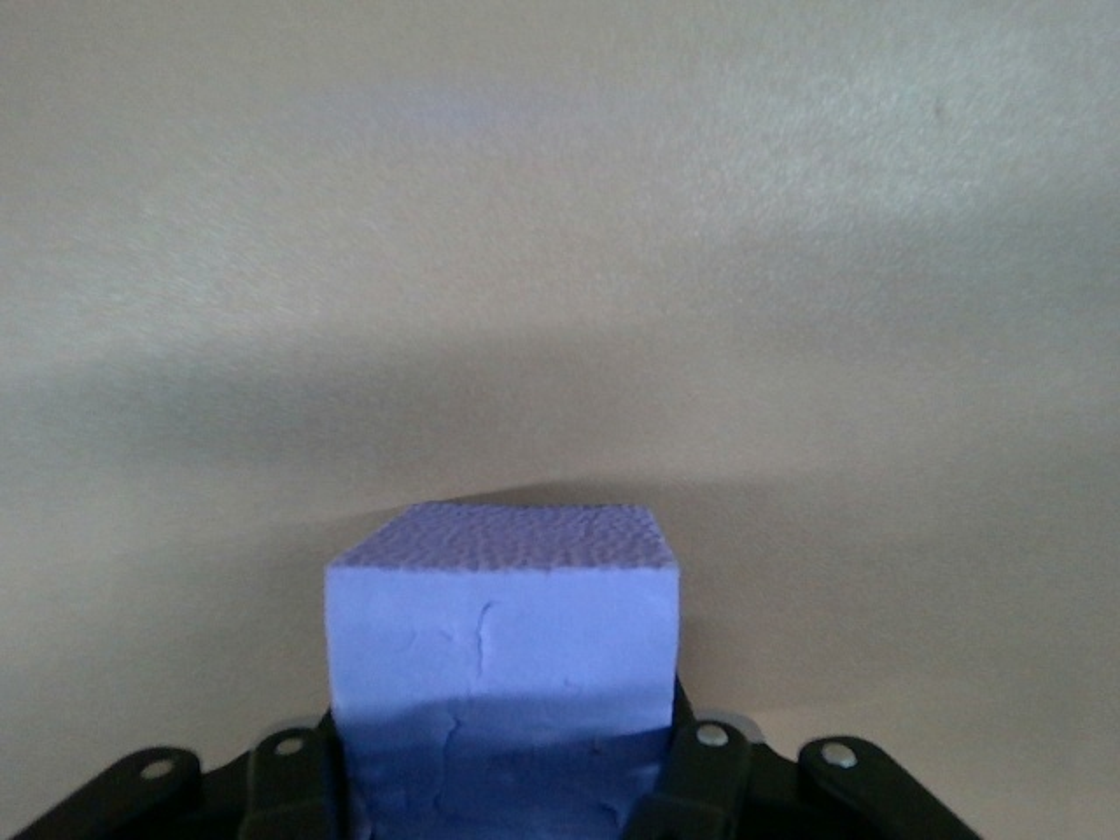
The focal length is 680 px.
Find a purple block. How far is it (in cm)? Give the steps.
Position in the image: (503, 637)
Opposite edges: (331, 672), (674, 672)
Size in the image = 674 - 331 = 343 px
Real size ≈ 5.7 cm
Depth = focal length × real size / size in the image = 680 × 5.7 / 343 = 11.3 cm
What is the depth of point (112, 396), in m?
0.166
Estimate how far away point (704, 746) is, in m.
0.110
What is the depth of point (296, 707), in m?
0.178
